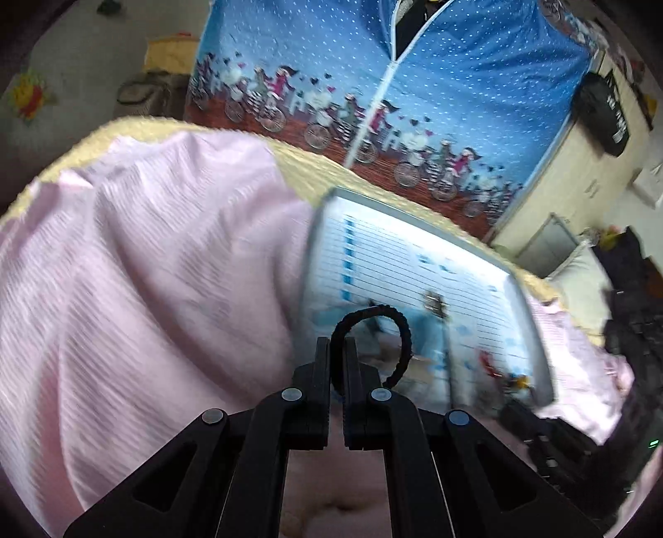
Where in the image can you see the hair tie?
[376,335]

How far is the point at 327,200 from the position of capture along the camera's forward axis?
0.924 feet

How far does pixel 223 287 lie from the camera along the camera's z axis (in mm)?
180

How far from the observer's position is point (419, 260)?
1.049 feet

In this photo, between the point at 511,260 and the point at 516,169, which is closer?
the point at 516,169

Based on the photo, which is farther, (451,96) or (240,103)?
(240,103)

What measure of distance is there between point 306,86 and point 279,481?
976mm

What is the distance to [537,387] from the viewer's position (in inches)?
9.83

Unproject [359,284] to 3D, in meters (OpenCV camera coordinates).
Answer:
(0.026, 0.006, 0.250)

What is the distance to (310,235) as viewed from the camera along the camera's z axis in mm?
231

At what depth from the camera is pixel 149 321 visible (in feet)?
0.385

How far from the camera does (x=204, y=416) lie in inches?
2.46

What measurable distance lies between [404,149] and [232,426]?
96.3 cm

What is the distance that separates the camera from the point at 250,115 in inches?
30.97

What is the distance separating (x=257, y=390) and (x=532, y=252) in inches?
56.32

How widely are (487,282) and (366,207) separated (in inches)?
9.25

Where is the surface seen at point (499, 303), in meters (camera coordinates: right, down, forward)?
(0.265, 0.038, 0.340)

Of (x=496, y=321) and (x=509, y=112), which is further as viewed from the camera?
(x=509, y=112)
